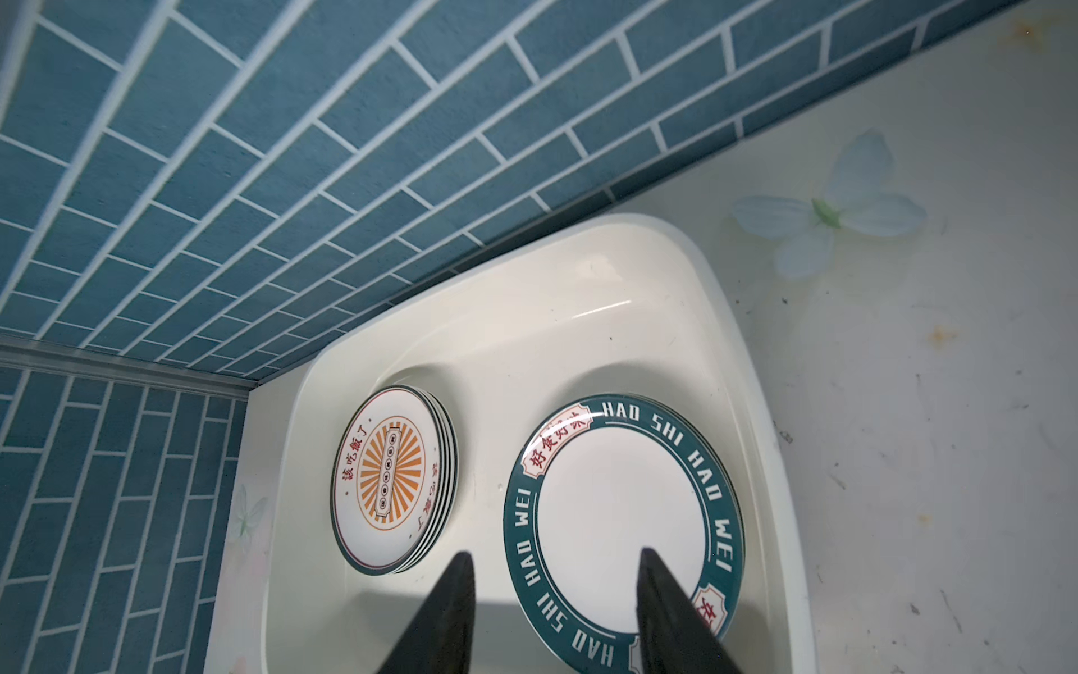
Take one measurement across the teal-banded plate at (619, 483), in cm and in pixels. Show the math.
Real size ≈ 18.4 cm
Opposite edges: (513, 582), (729, 481)
Size in the image = √((729 − 513)² + (582 − 481)²) = 238 px
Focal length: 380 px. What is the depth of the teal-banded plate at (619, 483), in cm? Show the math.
Depth = focal length × real size / size in the image = 380 × 18.4 / 238 = 29.4 cm
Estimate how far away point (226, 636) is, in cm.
56.0
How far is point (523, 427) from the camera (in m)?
0.368
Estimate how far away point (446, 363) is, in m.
0.433
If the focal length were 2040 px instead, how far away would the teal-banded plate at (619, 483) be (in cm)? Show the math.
Depth = focal length × real size / size in the image = 2040 × 18.4 / 238 = 157.7 cm
